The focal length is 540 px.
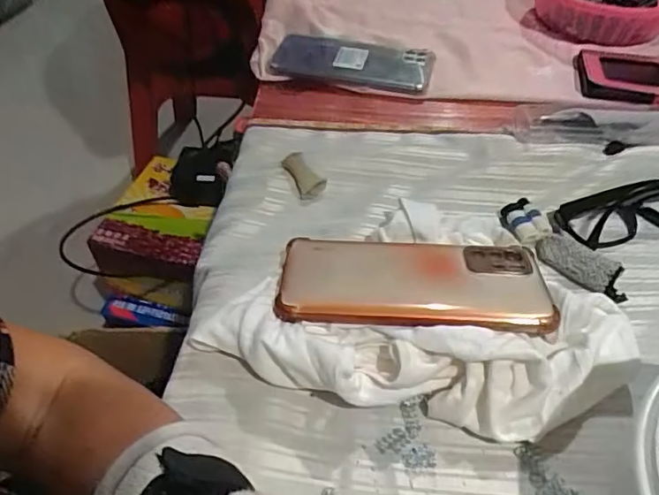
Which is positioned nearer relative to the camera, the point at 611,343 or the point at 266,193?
the point at 611,343

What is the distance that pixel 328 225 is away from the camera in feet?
1.36

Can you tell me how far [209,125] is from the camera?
821 mm

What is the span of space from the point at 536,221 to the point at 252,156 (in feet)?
0.78

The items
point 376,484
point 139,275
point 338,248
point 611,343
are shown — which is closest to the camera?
point 376,484

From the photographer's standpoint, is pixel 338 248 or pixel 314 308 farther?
pixel 338 248

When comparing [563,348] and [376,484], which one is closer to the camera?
[376,484]

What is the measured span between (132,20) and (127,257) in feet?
1.27

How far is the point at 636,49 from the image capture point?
25.36 inches

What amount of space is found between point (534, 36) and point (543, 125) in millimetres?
240

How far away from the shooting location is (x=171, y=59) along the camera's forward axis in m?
0.85

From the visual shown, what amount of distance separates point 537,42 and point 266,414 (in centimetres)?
55.8

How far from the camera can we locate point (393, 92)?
547 mm

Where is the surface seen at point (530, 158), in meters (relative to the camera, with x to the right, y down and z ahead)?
(0.166, -0.073, 0.446)

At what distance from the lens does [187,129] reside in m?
0.85

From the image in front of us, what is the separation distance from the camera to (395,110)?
1.765 ft

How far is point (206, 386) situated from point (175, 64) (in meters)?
0.67

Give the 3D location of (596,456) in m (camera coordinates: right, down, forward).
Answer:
(0.143, 0.112, 0.290)

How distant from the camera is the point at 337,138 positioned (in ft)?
1.62

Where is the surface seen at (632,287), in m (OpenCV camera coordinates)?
(0.207, 0.028, 0.370)

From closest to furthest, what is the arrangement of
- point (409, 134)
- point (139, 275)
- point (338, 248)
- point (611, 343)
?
point (611, 343), point (338, 248), point (409, 134), point (139, 275)

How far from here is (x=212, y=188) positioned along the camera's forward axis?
0.87 metres

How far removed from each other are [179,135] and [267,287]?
0.60m
